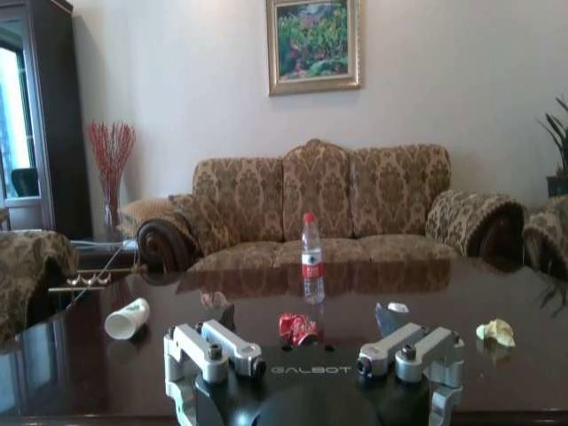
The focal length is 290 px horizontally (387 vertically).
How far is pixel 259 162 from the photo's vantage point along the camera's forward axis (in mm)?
2362

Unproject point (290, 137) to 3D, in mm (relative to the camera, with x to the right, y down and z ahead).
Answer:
(44, -543, 2599)

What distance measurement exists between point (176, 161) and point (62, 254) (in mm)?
1402

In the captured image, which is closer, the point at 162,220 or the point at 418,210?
the point at 162,220

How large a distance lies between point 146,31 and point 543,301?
10.127ft

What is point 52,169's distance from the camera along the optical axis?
2.426 m

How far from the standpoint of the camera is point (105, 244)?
2.100 meters

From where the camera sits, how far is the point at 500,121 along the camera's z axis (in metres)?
2.403

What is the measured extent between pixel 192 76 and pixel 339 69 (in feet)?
4.361

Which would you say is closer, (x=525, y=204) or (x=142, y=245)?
(x=142, y=245)

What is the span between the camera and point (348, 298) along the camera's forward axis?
0.912 metres

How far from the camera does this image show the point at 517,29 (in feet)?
7.675

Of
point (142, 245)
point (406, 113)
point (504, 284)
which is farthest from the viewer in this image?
point (406, 113)

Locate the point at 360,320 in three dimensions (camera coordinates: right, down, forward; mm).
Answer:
(197, 203, 759)

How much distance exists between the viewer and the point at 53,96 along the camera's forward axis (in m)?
2.457

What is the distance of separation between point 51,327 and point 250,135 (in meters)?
1.990

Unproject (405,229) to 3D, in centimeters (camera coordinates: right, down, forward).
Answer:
(89.1, 6.5, 215.0)

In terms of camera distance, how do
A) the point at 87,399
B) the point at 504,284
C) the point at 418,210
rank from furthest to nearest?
the point at 418,210 > the point at 504,284 > the point at 87,399

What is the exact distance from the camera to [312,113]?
256.8cm

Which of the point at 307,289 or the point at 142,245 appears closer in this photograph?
the point at 307,289

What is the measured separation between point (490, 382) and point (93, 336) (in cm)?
93.1

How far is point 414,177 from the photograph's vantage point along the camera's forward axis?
7.156 ft

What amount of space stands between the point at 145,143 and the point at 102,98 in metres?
0.529
